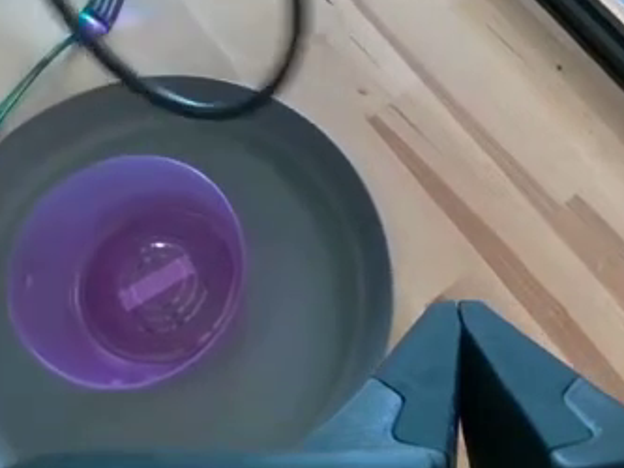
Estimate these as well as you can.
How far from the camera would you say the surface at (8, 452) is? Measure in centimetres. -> 35.4cm
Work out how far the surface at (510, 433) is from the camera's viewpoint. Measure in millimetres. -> 70mm
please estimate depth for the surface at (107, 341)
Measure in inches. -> 14.3in
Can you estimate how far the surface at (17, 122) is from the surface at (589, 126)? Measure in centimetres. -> 35.7cm
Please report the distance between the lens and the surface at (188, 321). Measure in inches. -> 14.2in
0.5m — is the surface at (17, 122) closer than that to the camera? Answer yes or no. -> Yes
